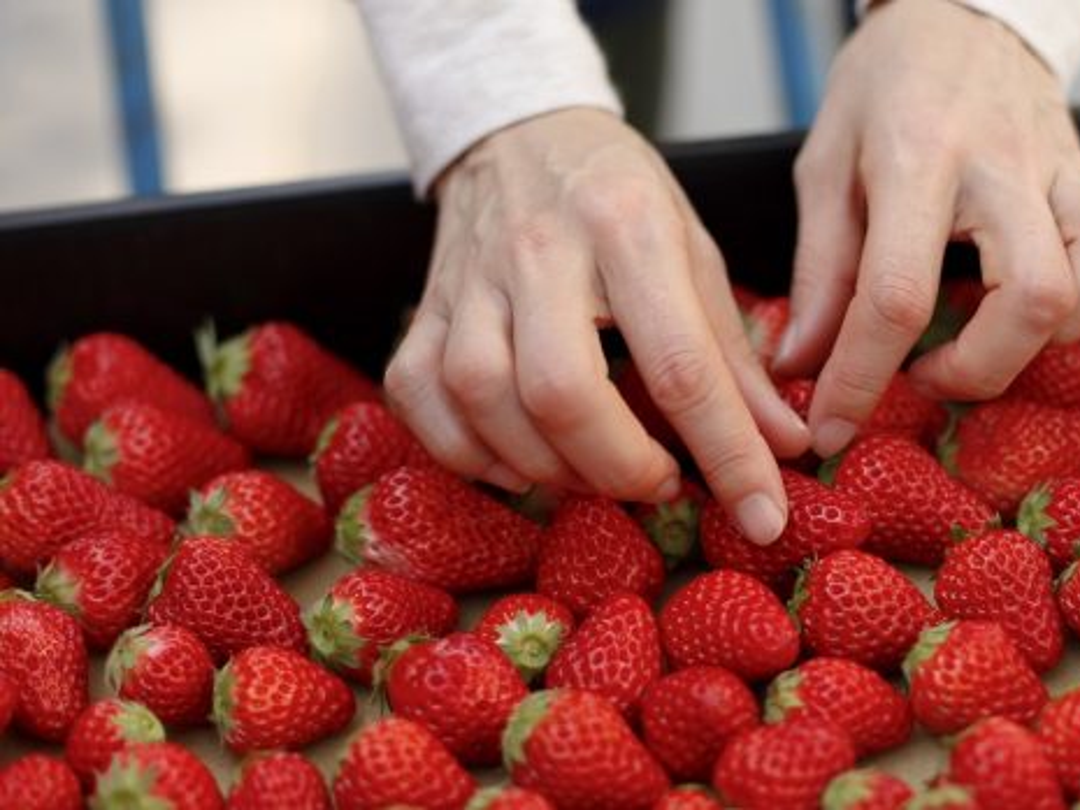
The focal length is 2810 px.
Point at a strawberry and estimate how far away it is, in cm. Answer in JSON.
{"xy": [437, 532], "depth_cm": 71.9}
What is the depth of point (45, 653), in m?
0.688
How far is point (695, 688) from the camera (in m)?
0.661
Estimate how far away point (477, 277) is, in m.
0.703
